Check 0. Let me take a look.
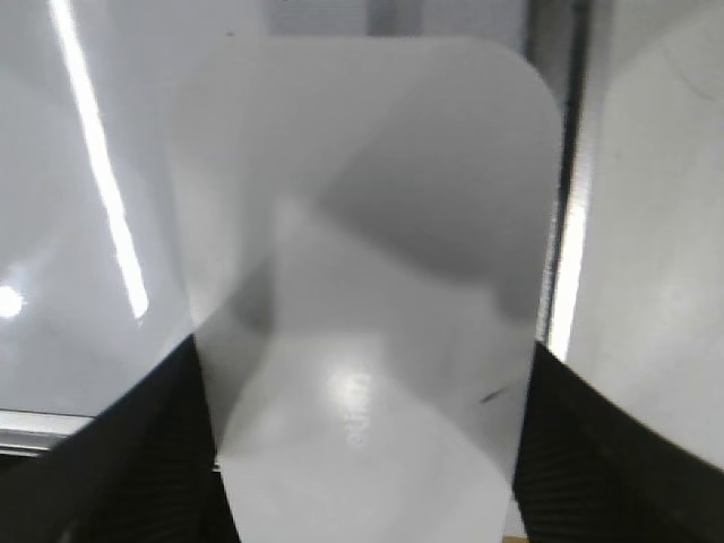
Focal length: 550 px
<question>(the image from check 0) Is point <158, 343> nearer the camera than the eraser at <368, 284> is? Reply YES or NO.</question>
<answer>NO</answer>
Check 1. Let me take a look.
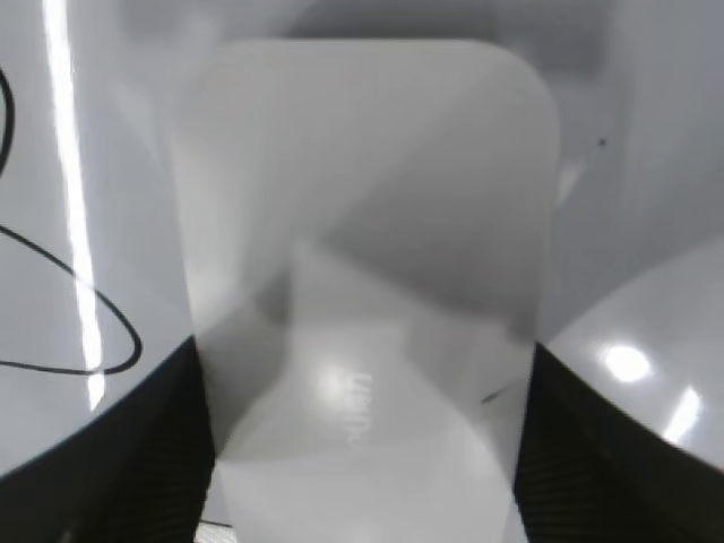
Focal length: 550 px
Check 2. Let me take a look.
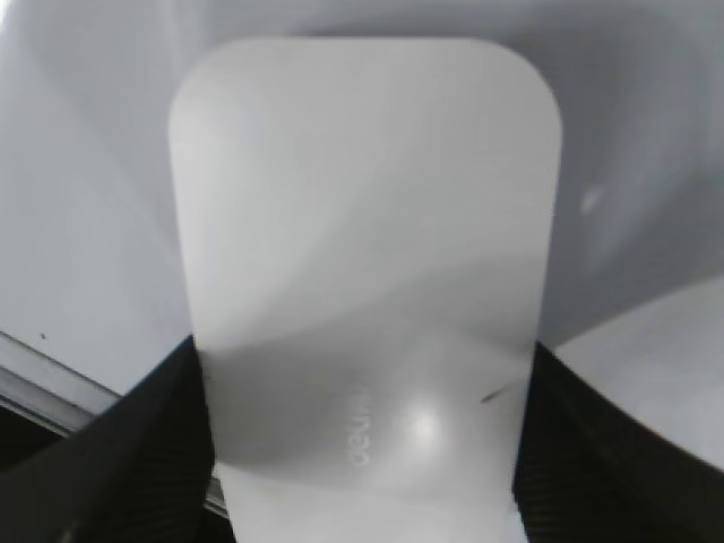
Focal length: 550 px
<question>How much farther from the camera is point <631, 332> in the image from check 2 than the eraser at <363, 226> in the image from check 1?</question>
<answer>37 mm</answer>
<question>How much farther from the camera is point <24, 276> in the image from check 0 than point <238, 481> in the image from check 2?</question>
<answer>68 mm</answer>
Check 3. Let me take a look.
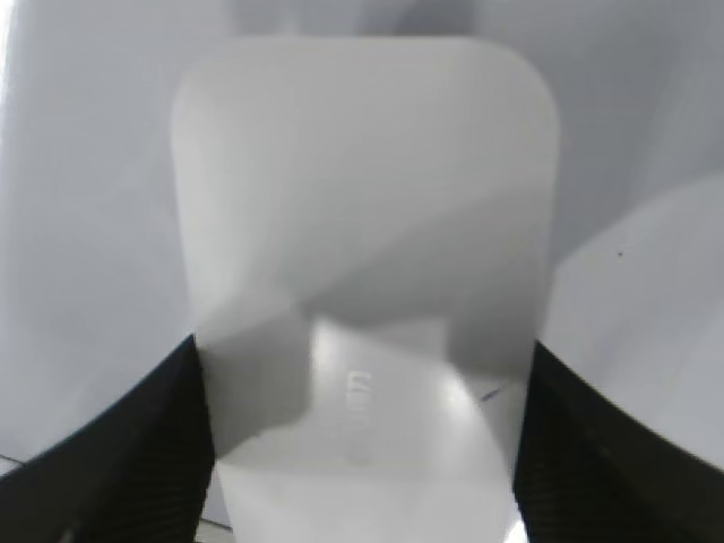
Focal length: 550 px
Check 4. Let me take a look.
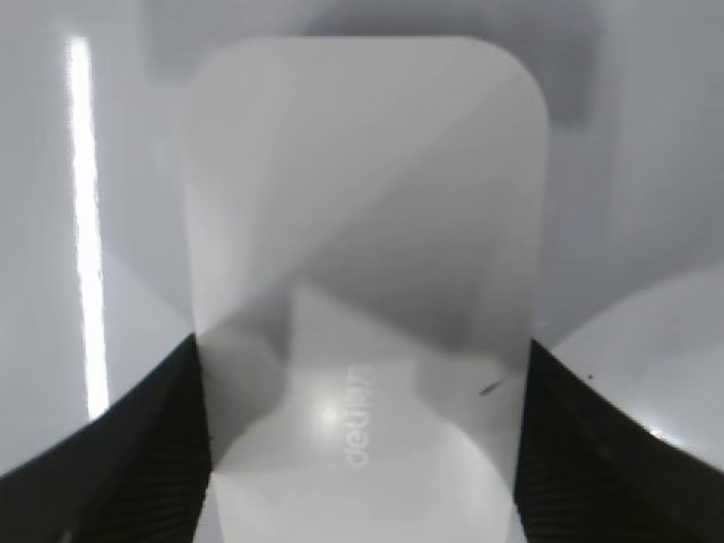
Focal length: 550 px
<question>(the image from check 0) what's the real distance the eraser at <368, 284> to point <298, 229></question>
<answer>~15 mm</answer>
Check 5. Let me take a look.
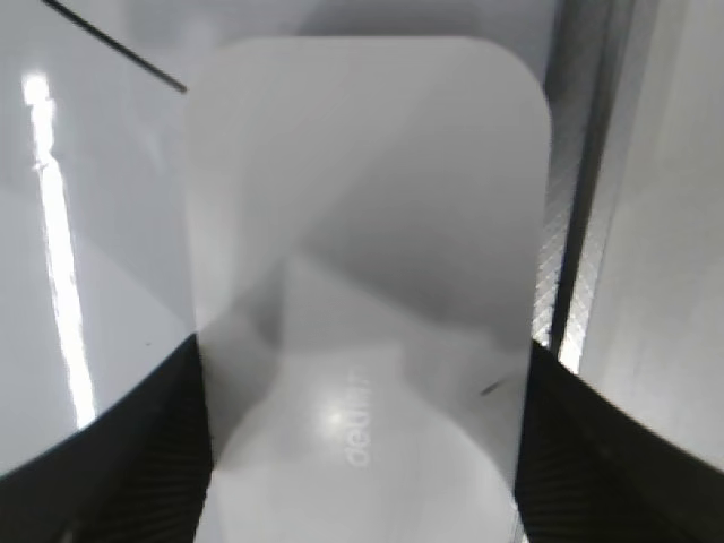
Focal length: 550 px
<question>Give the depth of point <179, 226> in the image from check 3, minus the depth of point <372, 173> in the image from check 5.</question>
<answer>57 mm</answer>
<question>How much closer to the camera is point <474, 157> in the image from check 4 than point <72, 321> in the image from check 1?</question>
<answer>49 mm</answer>
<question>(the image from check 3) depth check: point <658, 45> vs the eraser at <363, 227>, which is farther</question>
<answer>point <658, 45></answer>
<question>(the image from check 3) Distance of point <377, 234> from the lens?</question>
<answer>~95 mm</answer>
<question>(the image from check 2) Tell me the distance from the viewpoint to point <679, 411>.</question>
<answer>~140 mm</answer>
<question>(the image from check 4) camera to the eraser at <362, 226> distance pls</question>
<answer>~96 mm</answer>
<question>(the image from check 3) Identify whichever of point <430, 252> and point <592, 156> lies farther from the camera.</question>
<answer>point <592, 156></answer>
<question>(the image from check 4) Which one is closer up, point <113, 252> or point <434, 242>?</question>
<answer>point <434, 242></answer>
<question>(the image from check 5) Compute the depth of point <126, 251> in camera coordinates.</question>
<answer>~135 mm</answer>
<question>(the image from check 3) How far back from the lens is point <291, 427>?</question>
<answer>~111 mm</answer>
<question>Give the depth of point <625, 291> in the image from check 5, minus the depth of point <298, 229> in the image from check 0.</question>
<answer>39 mm</answer>
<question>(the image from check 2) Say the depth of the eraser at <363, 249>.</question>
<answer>~93 mm</answer>
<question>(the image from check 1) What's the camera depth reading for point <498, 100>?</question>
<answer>~83 mm</answer>
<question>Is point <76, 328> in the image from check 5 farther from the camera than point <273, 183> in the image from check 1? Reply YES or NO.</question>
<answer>YES</answer>
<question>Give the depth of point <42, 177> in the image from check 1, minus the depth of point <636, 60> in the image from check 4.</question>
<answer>24 mm</answer>
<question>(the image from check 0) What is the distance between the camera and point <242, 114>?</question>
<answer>~87 mm</answer>
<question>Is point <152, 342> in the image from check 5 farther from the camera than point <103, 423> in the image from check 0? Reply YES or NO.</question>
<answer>YES</answer>
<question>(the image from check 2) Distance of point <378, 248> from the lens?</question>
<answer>~93 mm</answer>
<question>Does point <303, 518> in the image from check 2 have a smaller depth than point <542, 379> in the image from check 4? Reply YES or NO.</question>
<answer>NO</answer>
